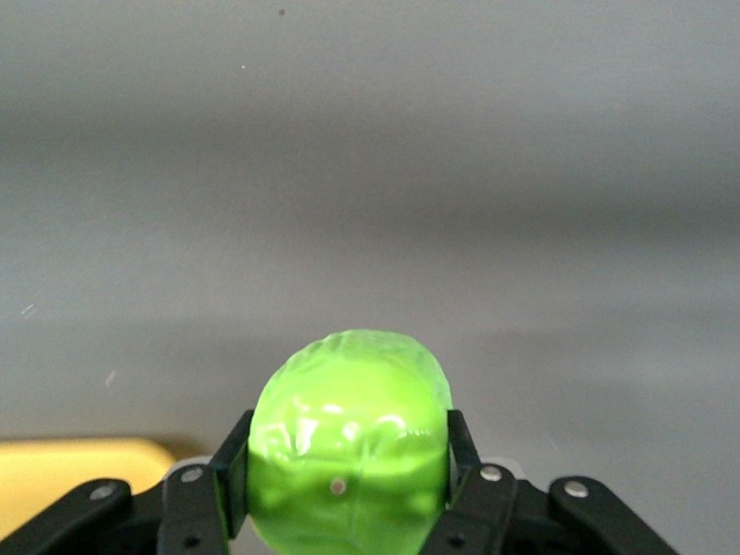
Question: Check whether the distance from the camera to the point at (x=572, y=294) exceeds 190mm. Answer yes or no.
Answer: yes

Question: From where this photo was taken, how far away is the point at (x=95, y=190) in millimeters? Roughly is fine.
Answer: 319mm

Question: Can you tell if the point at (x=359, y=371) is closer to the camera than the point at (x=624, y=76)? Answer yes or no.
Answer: yes

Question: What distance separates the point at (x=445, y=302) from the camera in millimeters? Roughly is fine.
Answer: 312mm

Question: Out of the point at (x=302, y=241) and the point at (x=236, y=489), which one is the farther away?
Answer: the point at (x=302, y=241)

